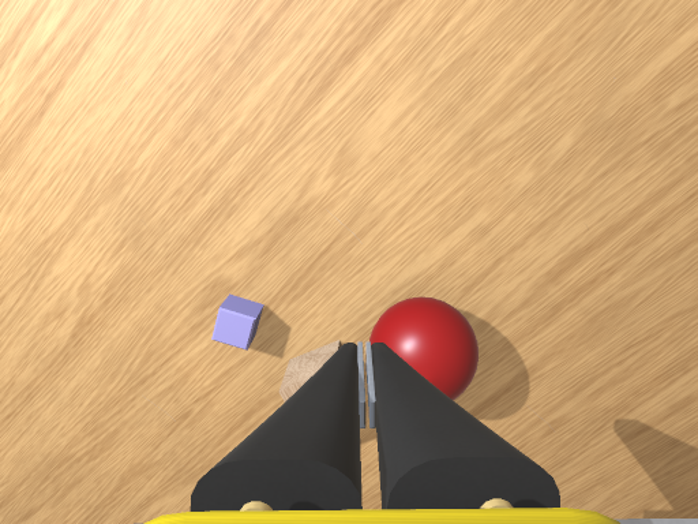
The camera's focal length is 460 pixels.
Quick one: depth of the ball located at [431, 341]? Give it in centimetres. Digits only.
25.0
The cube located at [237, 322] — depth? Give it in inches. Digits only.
11.5
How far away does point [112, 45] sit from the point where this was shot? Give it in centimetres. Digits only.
26.7
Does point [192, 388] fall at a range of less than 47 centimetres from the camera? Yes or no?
yes
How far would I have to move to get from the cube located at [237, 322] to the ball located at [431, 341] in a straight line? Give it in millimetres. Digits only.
123
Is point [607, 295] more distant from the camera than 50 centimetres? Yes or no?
no
